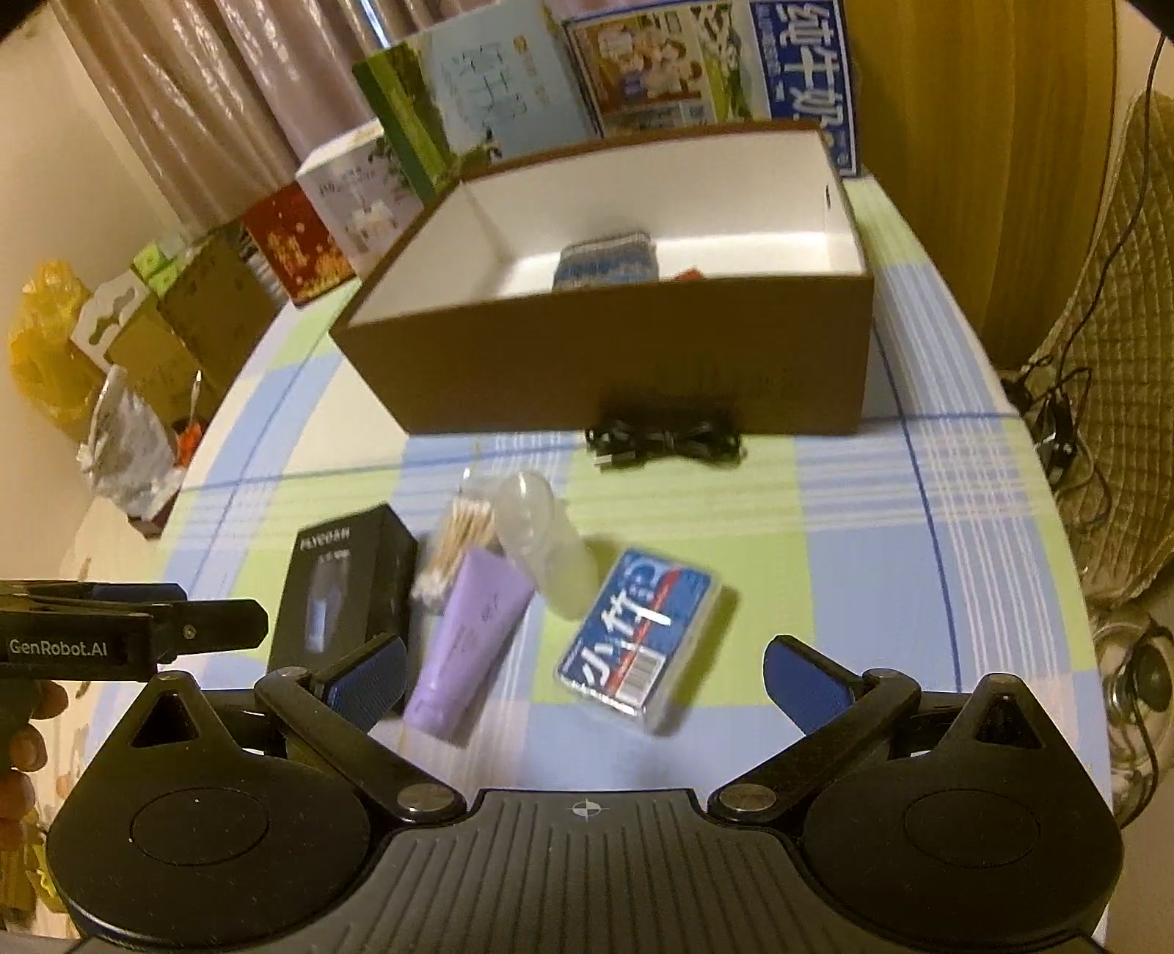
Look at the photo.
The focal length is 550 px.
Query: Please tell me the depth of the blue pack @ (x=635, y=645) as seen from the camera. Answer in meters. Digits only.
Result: 0.252
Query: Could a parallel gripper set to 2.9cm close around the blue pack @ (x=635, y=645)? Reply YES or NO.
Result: NO
